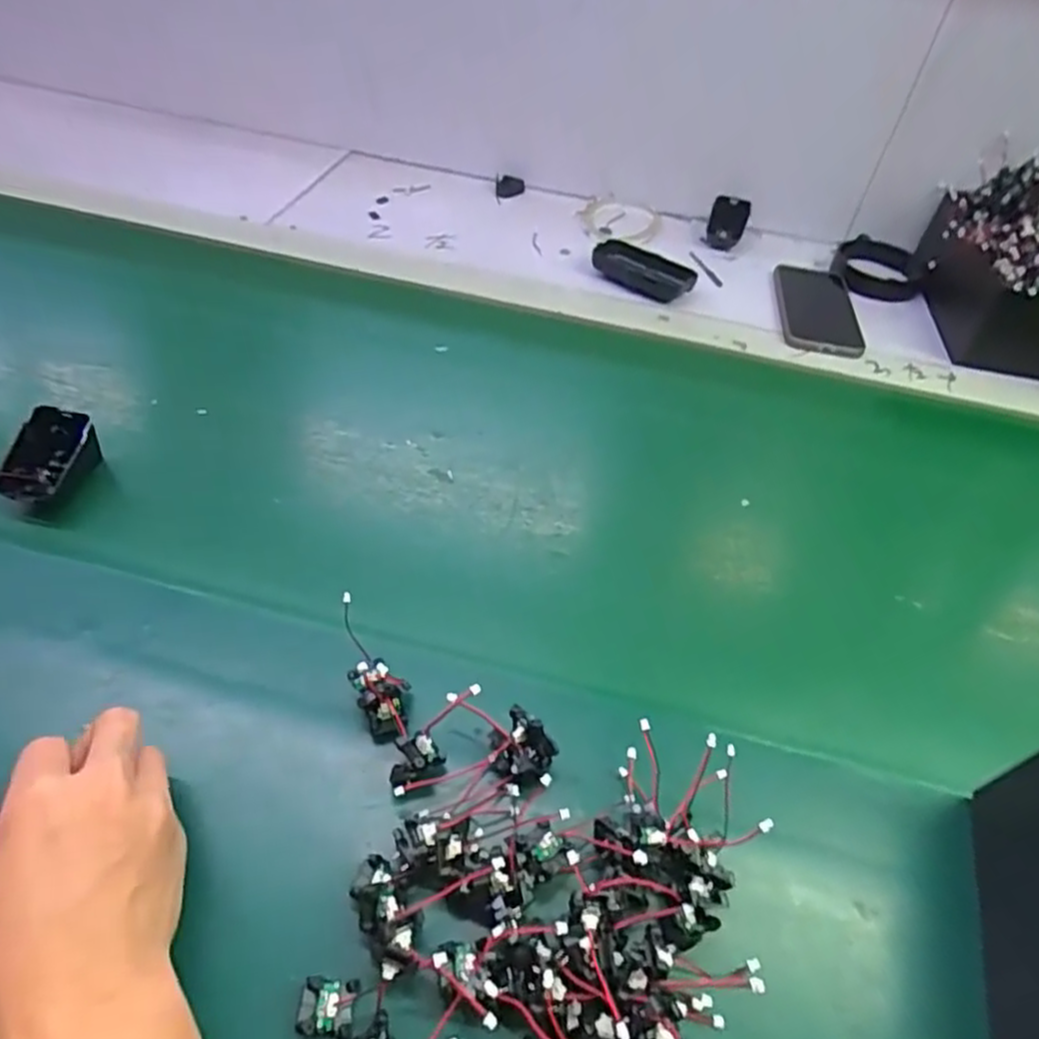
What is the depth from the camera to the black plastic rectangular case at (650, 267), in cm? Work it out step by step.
Opposite edges: (592, 250), (690, 290)
Real size across the line of sight ≈ 11.1 cm
Apparent size = √((690 − 592)² + (290 − 250)²) = 106 px
Focal length ≈ 700 px
Depth = focal length × real size ÷ apparent size = 700 × 11.1 ÷ 106 = 73.3 cm
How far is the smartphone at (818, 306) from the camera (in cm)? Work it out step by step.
Opposite edges: (819, 271), (819, 352)
Real size across the line of sight ≈ 8.4 cm
Apparent size = 352 − 271 = 81 px
Depth = focal length × real size ÷ apparent size = 700 × 8.4 ÷ 81 = 72.6 cm
